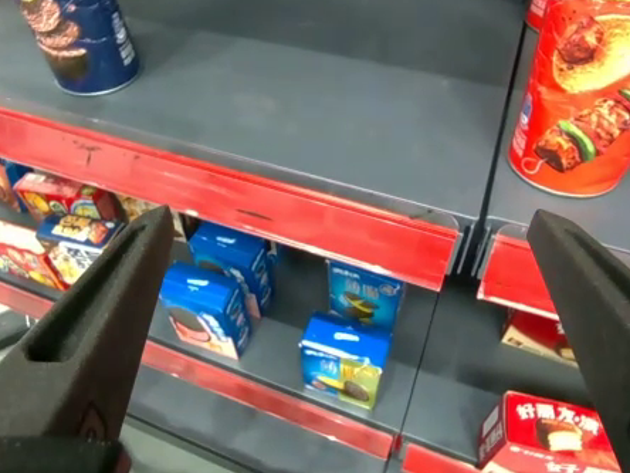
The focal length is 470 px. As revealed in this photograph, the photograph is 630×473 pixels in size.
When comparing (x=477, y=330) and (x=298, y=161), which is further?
(x=477, y=330)

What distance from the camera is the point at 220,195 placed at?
0.317 metres

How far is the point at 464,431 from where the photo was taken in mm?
573

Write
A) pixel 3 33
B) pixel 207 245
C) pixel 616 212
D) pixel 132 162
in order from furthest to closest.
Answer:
pixel 207 245
pixel 3 33
pixel 132 162
pixel 616 212

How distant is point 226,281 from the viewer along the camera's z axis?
55.1cm

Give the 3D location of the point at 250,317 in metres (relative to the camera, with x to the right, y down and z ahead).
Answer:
(-0.089, 0.112, 0.648)

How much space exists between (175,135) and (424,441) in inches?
18.27

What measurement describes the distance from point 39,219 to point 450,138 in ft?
2.291

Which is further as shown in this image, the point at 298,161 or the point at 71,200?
the point at 71,200

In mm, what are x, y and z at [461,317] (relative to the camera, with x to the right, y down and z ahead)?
(211, 116, 667)

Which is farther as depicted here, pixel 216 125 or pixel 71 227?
pixel 71 227

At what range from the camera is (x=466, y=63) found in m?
0.372

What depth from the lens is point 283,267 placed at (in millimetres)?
707

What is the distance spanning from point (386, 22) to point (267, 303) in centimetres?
39.9

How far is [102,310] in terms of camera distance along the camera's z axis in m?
0.085

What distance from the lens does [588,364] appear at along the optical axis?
9.7 centimetres

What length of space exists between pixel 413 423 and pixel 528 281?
0.381 metres

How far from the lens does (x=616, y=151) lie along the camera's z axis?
0.245 m

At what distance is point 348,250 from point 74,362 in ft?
0.761

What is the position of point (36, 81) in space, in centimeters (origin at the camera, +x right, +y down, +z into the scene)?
(-22.2, -12.3, 37.3)

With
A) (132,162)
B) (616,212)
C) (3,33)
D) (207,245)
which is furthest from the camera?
(207,245)

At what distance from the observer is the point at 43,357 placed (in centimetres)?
7.9

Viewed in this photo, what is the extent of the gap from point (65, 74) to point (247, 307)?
0.372 meters
